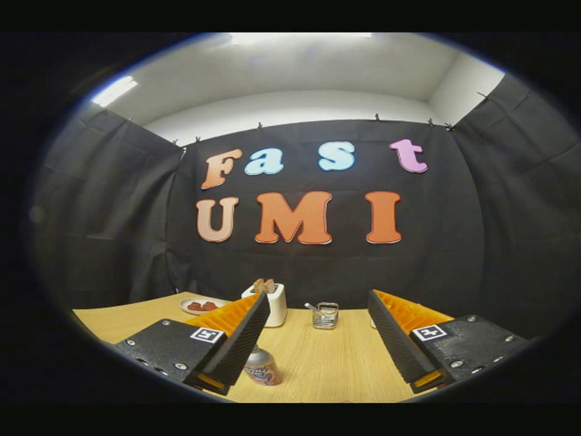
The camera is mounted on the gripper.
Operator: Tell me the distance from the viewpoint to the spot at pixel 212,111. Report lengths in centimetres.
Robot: ~183.6 cm
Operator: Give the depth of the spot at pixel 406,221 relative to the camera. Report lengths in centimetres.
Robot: ~85.7 cm
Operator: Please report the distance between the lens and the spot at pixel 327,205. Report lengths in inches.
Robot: ~38.2 in
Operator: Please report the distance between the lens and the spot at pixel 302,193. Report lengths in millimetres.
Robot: ~1015 mm
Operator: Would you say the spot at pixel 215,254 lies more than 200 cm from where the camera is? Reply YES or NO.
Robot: NO
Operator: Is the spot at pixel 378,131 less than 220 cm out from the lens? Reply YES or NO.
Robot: YES
